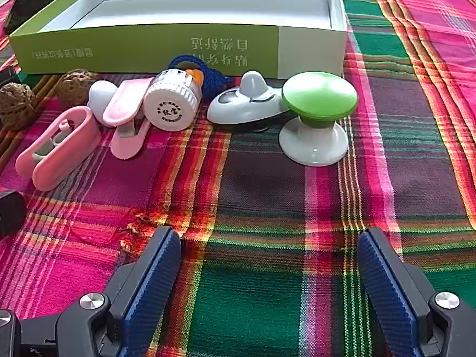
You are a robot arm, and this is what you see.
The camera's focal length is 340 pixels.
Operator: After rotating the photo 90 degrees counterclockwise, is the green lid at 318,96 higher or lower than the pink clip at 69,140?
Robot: higher
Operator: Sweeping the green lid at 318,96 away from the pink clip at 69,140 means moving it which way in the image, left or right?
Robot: right
